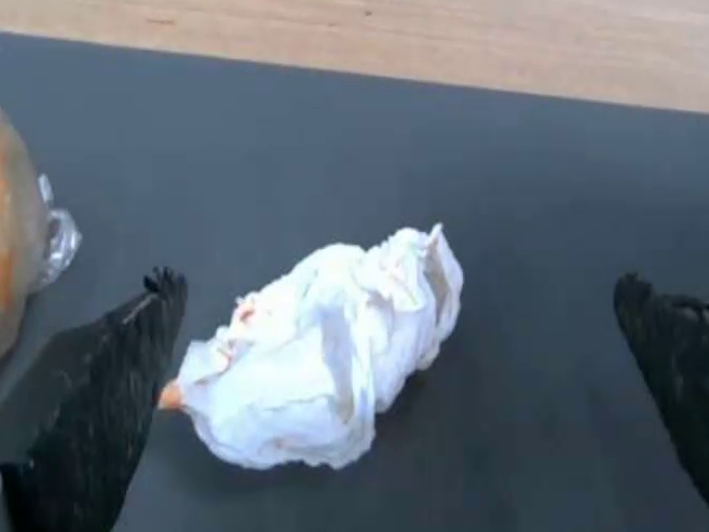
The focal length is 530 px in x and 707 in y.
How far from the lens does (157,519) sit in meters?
0.119

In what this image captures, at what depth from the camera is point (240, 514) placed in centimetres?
12.2

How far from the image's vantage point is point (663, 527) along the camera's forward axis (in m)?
0.139

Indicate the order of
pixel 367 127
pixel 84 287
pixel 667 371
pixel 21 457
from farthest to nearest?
pixel 367 127
pixel 84 287
pixel 667 371
pixel 21 457

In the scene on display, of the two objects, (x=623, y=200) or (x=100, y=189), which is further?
(x=623, y=200)

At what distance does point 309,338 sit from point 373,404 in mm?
19

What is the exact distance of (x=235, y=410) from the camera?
0.109 metres

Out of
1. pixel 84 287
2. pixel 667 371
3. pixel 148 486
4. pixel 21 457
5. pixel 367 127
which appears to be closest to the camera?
pixel 21 457

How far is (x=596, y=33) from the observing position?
305 millimetres

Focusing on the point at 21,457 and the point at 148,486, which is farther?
the point at 148,486

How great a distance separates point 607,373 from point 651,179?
0.099m

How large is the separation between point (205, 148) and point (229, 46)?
0.191ft

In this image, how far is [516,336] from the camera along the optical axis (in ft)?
0.549

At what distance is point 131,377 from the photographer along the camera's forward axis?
97 millimetres

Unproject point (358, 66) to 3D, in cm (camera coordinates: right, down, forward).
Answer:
(0.2, -6.8, 24.2)

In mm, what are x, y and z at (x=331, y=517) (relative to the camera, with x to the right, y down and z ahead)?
(-6, 46, 126)

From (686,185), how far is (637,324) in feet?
0.511

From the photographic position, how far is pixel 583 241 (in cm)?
19.9

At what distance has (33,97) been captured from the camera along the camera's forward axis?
0.192m

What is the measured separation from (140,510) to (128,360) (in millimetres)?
38

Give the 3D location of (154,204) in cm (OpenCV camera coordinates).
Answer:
(-6.5, -1.5, 17.2)

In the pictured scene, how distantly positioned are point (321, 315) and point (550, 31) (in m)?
0.234

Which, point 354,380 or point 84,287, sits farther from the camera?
point 84,287
